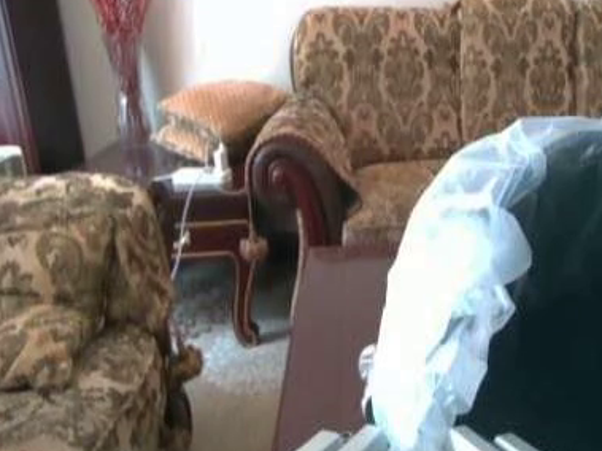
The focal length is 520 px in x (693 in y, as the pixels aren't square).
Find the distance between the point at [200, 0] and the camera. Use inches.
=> 103.5 inches
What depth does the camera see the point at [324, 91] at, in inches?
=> 92.1 inches
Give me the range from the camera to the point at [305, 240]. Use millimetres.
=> 1869 millimetres
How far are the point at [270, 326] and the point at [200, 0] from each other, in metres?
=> 1.266 metres
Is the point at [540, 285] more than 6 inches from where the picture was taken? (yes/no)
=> yes
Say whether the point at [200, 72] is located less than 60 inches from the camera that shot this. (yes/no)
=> no
